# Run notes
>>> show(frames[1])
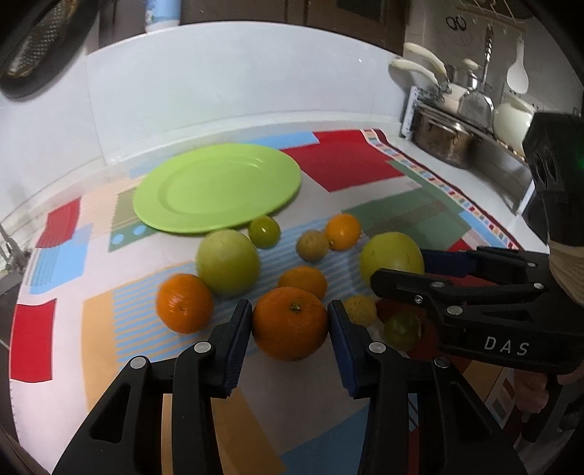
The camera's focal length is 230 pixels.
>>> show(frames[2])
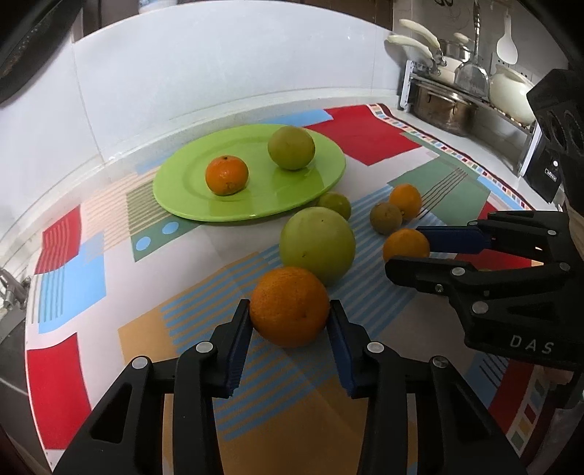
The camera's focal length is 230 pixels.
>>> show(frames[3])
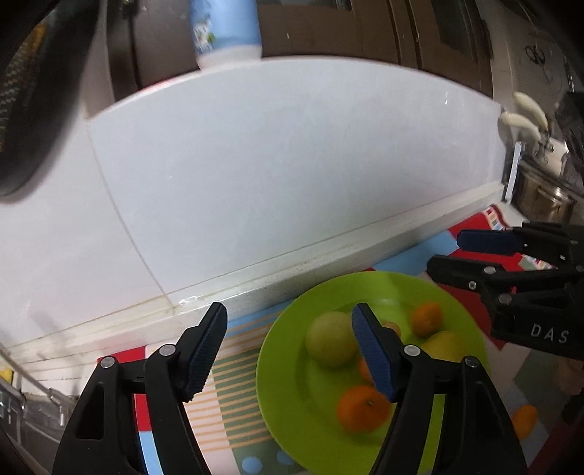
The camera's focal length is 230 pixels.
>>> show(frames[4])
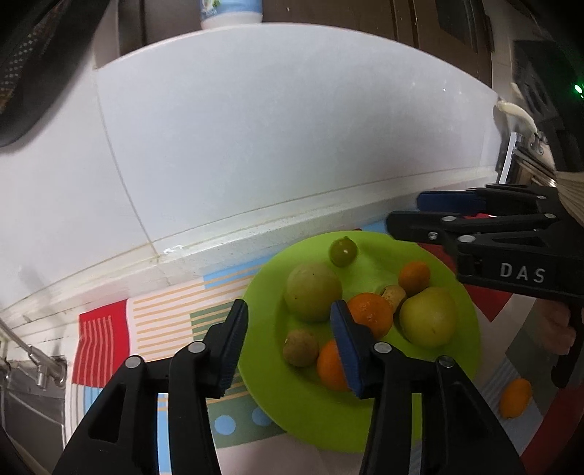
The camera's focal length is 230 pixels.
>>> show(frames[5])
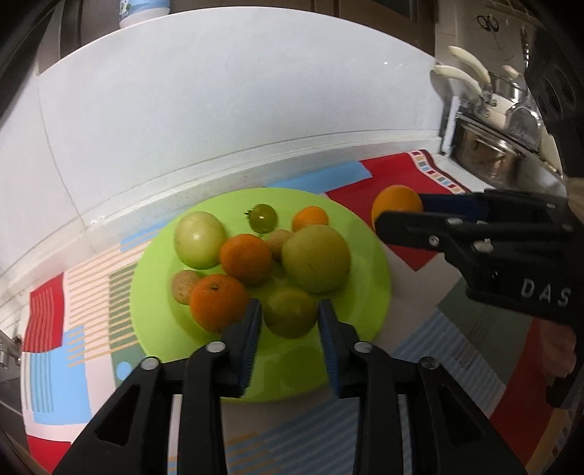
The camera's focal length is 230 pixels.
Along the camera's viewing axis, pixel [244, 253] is 156 mm out.
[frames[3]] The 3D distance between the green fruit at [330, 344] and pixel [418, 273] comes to 164 mm.
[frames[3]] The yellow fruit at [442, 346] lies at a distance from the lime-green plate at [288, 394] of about 131 mm.
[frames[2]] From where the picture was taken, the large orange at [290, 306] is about 97 mm away.
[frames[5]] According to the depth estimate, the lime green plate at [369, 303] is 149 mm from the camera.
